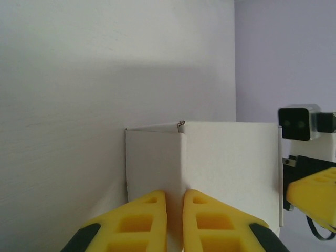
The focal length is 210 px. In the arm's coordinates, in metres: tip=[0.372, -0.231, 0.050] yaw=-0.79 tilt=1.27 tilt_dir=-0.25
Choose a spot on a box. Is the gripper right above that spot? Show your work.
Box: at (231, 157)
Where the gripper would land: (113, 195)
Error right in the image ≈ 0.040 m
Error up in the image ≈ 0.017 m
Image right, in the arm's axes = (cos(yaw), sin(yaw)) = (cos(-0.79), sin(-0.79)) = (0.704, -0.710)
Image up, in the arm's axes = (-sin(yaw), cos(yaw)) = (0.710, 0.704)
Move = error right × image right + error up × image up = 0.040 × (0.704, -0.710) + 0.017 × (0.710, 0.704) = (0.040, -0.016) m
Target = tip + move = (0.372, -0.231) + (0.040, -0.016) = (0.412, -0.247) m
Distance to move = √(0.040² + (-0.016)²) = 0.043 m
Lined up (within 0.02 m)? 0.043 ≥ 0.02, so no
